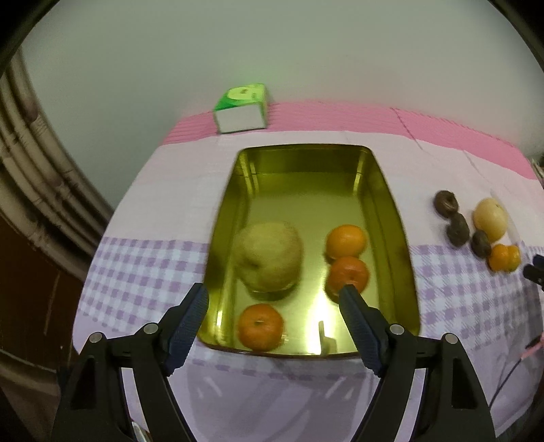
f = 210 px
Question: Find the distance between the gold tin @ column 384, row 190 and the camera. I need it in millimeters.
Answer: Close to 195 millimeters.

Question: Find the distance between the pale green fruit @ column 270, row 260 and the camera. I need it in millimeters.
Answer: Close to 154 millimeters.

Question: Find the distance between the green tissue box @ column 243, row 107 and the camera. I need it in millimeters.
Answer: Close to 330 millimeters.

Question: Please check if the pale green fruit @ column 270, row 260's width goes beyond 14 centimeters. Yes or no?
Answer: no

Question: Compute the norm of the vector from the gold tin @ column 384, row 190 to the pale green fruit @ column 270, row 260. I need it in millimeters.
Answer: Close to 141 millimeters.

